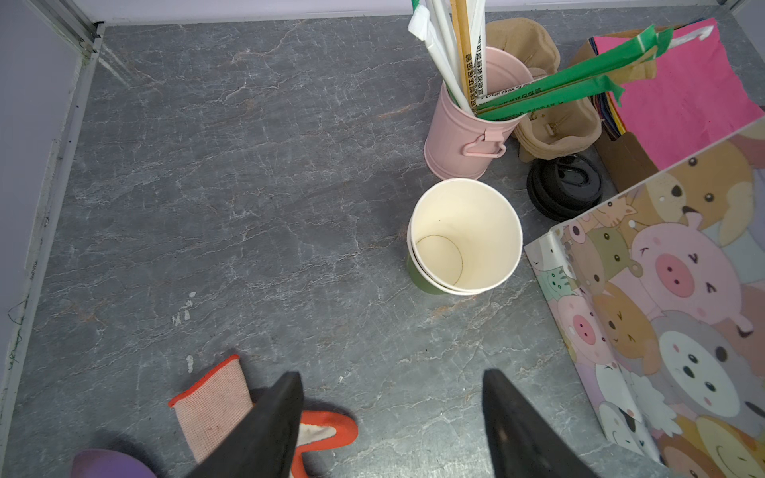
- In the wrist camera image, what side-to-side and up-down translation aligns the tool tip with the pink bucket at (466,140)?
A. left 9 centimeters, up 4 centimeters B. right 9 centimeters, down 4 centimeters C. right 9 centimeters, up 4 centimeters D. left 9 centimeters, down 4 centimeters
- C. right 9 centimeters, up 4 centimeters
- How far is the paper cup at (466,236) displaced sideways from the gripper fingers?
A. right 9 centimeters B. left 9 centimeters
- A. right 9 centimeters
- Find the distance between the paper cup at (466,236) and the camera.
A. 29 centimeters B. 14 centimeters C. 125 centimeters D. 60 centimeters
- A. 29 centimeters
